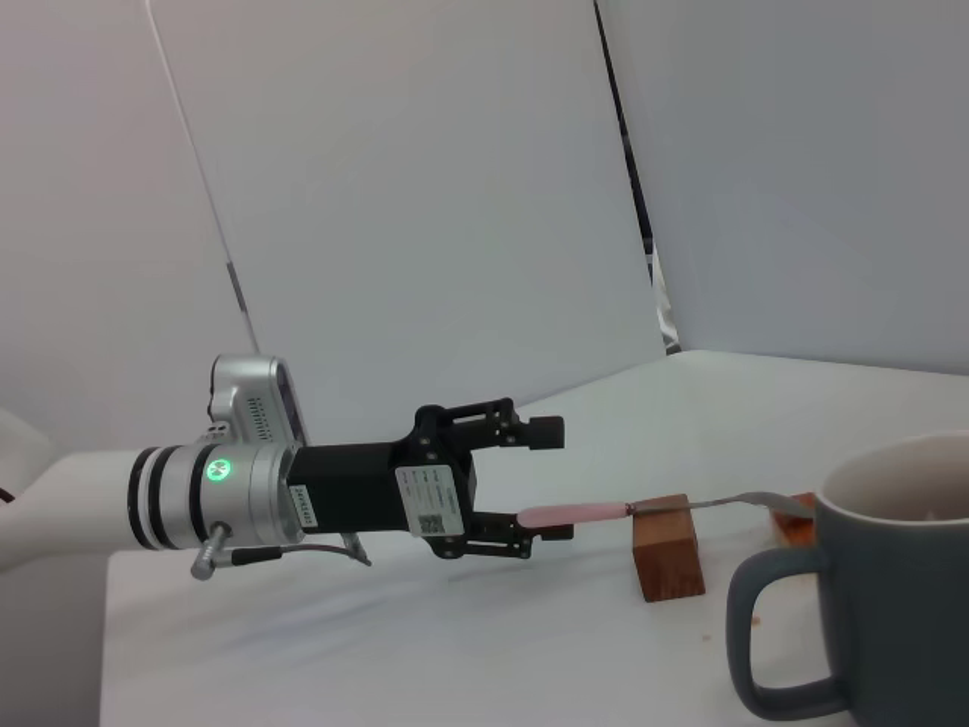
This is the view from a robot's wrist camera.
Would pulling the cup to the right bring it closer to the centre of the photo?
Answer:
no
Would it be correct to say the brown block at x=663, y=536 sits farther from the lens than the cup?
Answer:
yes
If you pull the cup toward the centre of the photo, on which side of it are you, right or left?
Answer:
left
